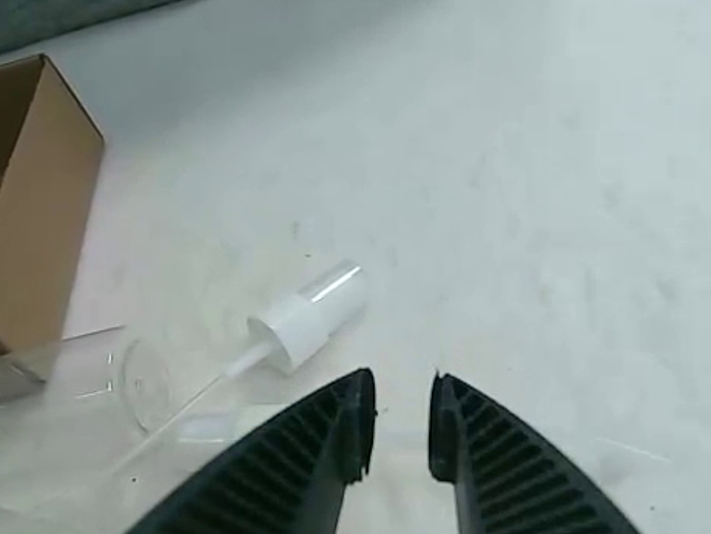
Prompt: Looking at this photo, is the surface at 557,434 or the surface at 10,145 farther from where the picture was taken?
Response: surface at 10,145

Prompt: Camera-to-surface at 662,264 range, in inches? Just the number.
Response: 9.1

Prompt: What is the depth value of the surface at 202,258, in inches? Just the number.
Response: 11.7

